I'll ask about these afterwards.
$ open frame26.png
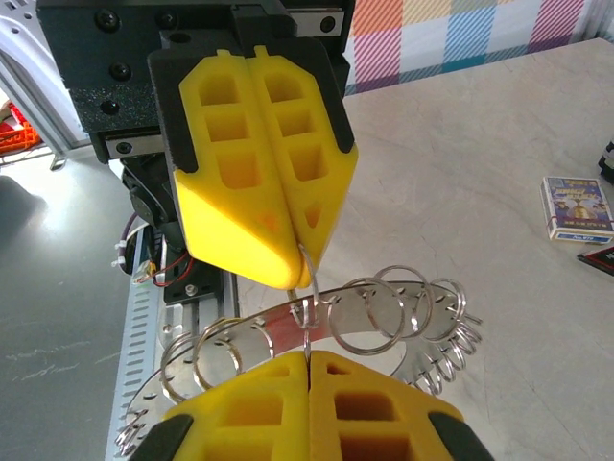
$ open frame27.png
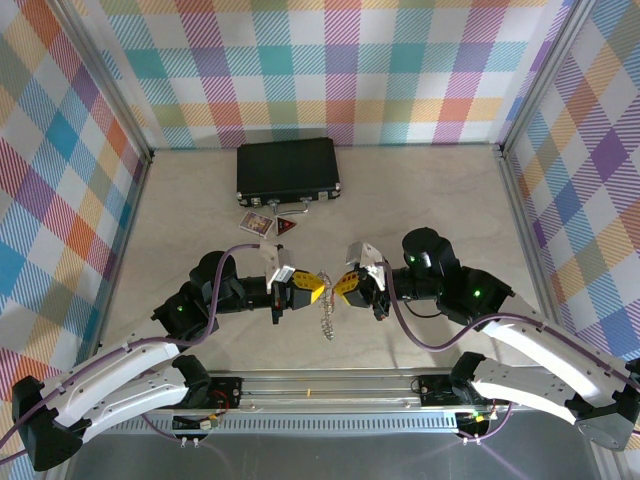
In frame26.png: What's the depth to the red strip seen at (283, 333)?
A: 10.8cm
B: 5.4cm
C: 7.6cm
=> A
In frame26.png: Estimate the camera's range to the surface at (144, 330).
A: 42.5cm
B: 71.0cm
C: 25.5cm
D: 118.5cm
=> A
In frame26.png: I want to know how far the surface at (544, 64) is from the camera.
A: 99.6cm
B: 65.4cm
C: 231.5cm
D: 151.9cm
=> B
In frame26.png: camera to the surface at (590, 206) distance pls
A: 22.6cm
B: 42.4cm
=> B
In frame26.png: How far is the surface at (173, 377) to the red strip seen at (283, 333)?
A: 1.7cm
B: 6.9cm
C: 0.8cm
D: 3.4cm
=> D
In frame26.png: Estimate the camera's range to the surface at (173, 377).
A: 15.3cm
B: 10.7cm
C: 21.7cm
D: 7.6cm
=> B
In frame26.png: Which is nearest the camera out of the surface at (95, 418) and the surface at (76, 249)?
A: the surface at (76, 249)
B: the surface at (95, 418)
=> B
